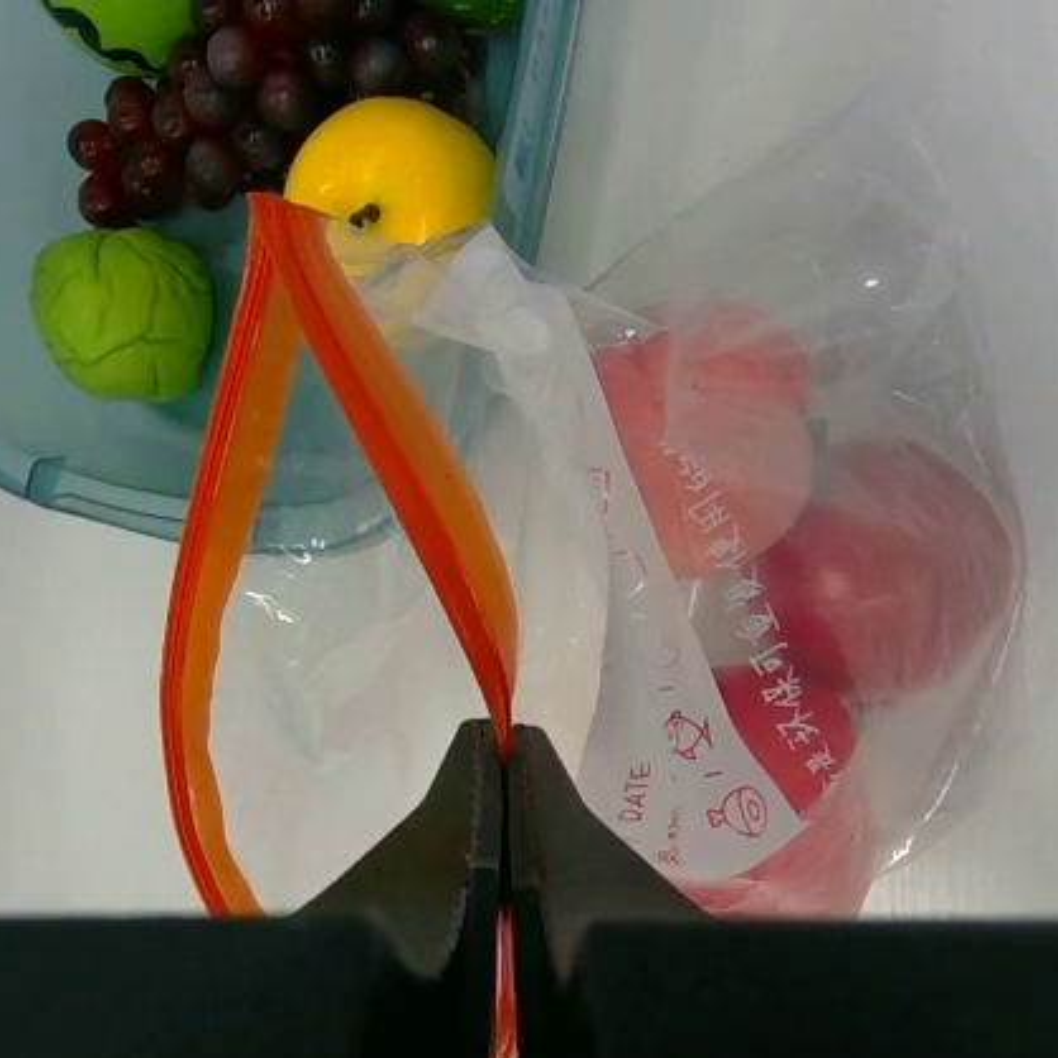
Input: the depth at the translucent blue tray?
Output: Approximately 38.3 centimetres.
Input: the depth at the green fruit at <120, 297>?
Output: Approximately 37.0 centimetres.
Input: How wide do my fingers need to spread to hold the green fruit at <120, 297>?
Output: Approximately 6.6 centimetres.
